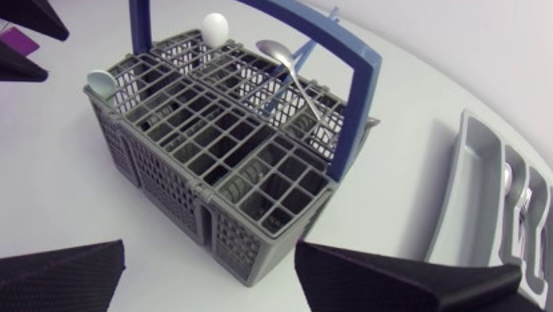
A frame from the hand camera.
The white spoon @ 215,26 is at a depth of 27.4 cm.
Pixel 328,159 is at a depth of 20.8 cm.
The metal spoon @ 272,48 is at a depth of 25.6 cm.
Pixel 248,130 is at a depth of 22.2 cm.
